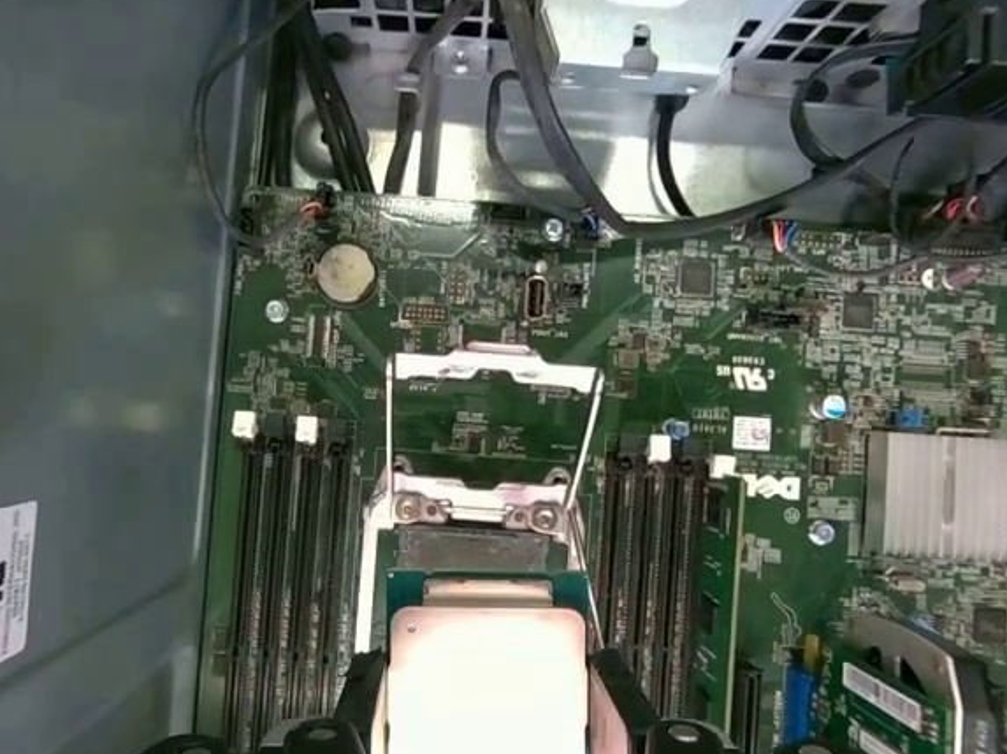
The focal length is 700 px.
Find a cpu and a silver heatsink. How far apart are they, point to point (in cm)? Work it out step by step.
Cpu: at (485, 688), depth ≈ 14.5 cm
Silver heatsink: at (941, 496), depth ≈ 23.1 cm
Gap in the image plane ≈ 15.9 cm
Depth gap = 23.1 - 14.5 = 8.6 cm
Distance = √(gap in the image plane² + depth gap²) = √(15.9² + 8.6²) = 18.1 cm
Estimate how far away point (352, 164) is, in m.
0.258
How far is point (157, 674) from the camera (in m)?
0.211
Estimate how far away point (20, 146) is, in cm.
11.7
